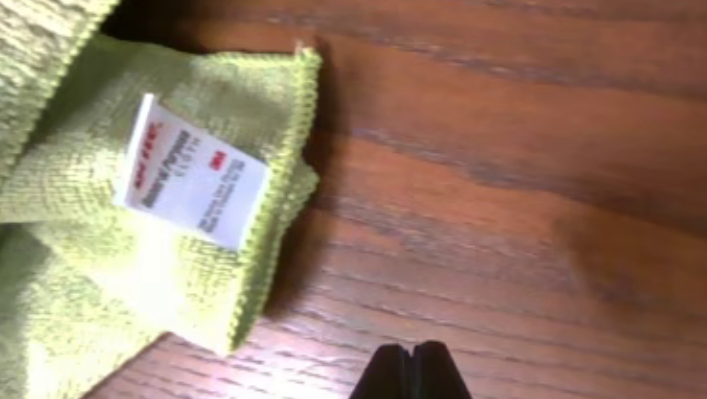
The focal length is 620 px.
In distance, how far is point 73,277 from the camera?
173 mm

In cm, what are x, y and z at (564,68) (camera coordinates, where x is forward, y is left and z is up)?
(14.0, -4.9, 3.1)

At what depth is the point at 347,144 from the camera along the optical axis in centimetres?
15.8

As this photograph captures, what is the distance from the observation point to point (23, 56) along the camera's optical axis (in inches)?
5.62

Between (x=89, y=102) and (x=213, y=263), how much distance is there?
0.051m

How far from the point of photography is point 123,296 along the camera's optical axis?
0.160 metres

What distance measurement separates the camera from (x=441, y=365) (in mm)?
85

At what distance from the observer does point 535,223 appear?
0.141 metres

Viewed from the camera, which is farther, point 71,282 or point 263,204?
point 71,282

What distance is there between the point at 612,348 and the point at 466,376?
34mm

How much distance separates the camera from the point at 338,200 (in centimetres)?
15.8

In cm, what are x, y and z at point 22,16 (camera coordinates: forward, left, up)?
(13.9, 7.2, 4.0)

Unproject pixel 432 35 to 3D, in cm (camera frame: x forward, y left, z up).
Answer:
(15.1, -2.0, 4.1)

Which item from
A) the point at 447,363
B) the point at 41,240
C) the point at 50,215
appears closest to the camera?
the point at 447,363

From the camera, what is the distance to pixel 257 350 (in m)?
0.164

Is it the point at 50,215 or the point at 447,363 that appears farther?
the point at 50,215

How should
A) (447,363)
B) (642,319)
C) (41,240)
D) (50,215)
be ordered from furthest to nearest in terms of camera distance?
1. (41,240)
2. (50,215)
3. (642,319)
4. (447,363)

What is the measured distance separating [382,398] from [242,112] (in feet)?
0.301

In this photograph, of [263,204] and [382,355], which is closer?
[382,355]

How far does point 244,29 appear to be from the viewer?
0.169 metres

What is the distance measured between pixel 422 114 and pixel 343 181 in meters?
0.026

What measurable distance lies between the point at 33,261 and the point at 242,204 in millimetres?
74

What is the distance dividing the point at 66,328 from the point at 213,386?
1.65 inches
